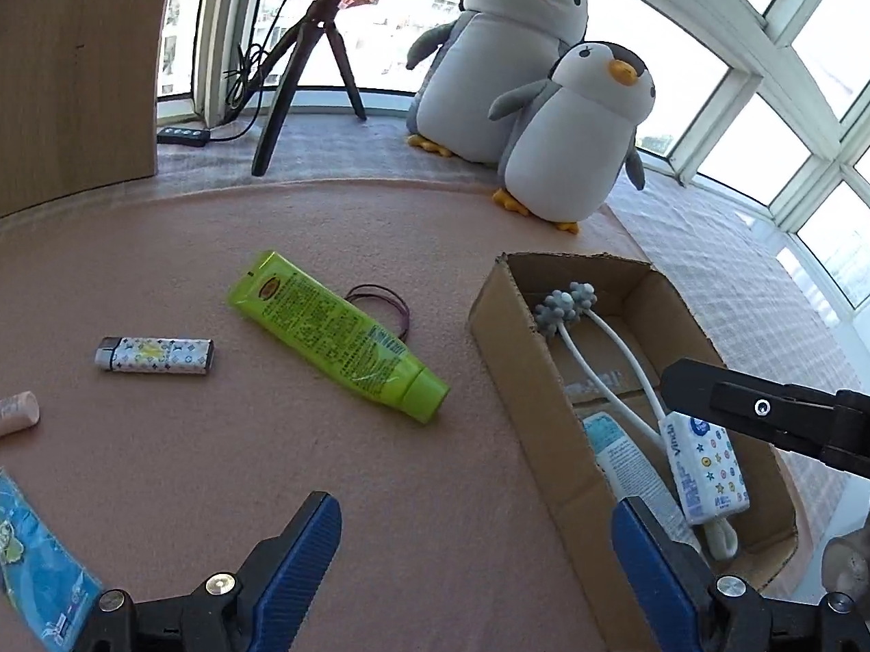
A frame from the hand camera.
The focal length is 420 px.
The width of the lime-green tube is 42 mm.
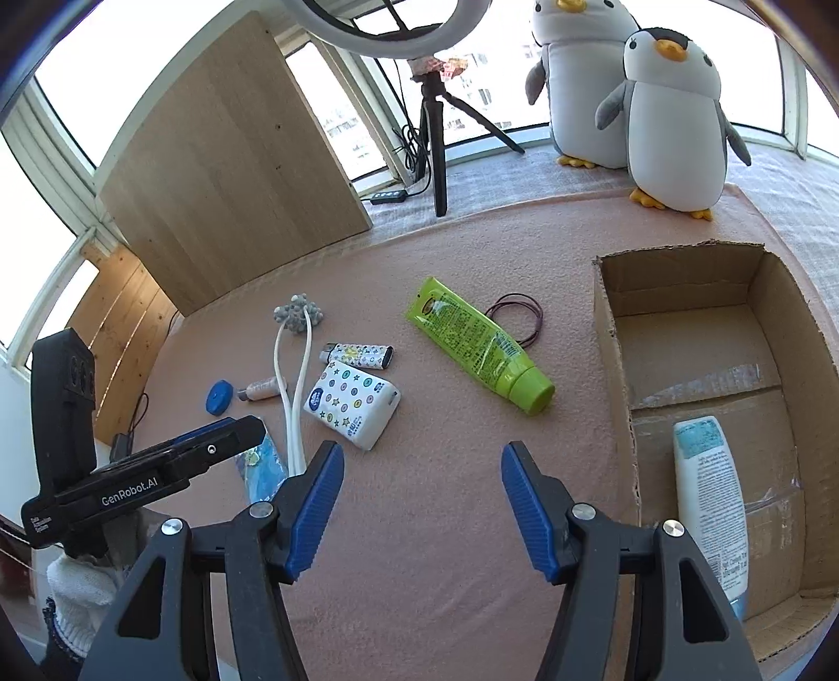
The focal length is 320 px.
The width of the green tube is 42 mm.
